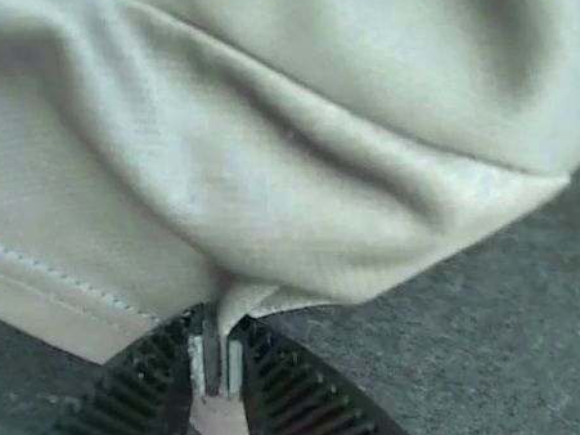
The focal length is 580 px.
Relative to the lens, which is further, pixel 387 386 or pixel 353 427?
pixel 387 386

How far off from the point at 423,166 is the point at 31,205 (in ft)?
0.278

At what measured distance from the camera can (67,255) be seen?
12.9cm

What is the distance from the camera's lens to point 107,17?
117mm

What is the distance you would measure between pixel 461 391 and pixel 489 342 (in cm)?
1.5

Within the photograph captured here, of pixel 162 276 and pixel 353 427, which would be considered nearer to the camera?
pixel 353 427

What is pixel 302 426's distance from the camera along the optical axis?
9.5 centimetres

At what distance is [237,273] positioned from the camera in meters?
0.125

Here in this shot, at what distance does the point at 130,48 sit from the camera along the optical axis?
118 mm

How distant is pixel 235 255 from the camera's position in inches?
4.83

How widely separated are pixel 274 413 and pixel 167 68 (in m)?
0.071

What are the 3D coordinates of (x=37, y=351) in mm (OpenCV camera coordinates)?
(-59, 31, 132)

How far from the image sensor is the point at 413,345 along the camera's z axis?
5.28 inches

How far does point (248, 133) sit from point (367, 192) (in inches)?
1.08

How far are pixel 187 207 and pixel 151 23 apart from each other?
1.50 inches

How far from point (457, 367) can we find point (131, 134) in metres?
0.090

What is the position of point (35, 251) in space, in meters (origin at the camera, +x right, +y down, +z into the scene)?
(-0.057, 0.008, 0.128)

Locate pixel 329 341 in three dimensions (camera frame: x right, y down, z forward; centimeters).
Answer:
(0.9, 2.8, 13.3)

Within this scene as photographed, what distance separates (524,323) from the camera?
0.429 ft

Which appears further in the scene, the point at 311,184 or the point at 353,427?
the point at 311,184

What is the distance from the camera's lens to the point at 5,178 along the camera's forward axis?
0.126m
